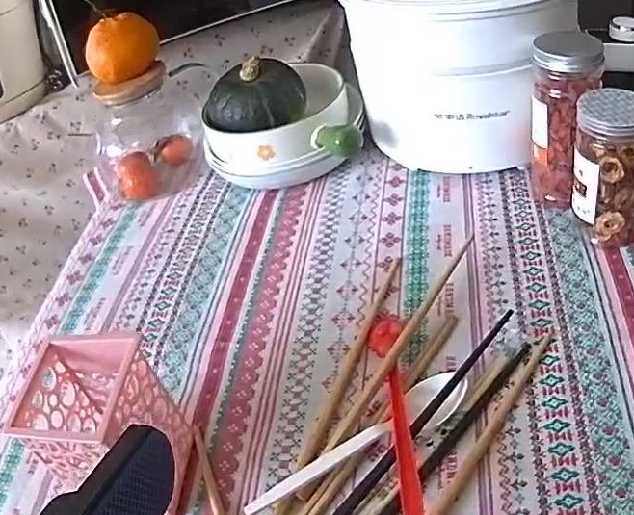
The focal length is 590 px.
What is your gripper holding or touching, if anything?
I can't see my gripper holding anything.
Could you estimate how far the white spoon at (330, 459) is from the camera? I need it in centimeters. Roughly is fine. Reply in plain English.
By my estimate, the white spoon at (330, 459) is 34 cm from the camera.
Which is at less depth: the spot at (616, 260) or the spot at (342, 136)? Reply in plain English.
Between the spot at (342, 136) and the spot at (616, 260), the nearer to the camera turns out to be the spot at (616, 260).
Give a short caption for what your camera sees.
Utensils and food on a patterned tablecloth
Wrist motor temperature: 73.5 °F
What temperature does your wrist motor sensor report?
My wrist motor sensor reports 73.5 °F.
Which is farther from the spot the photo was taken from, the spot at (144, 270) or the spot at (546, 55)? Reply in plain English.
Of the spot at (144, 270) and the spot at (546, 55), the one sitting further away is the spot at (144, 270).
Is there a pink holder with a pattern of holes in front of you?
Yes, there is a pink holder with holes in its sides.
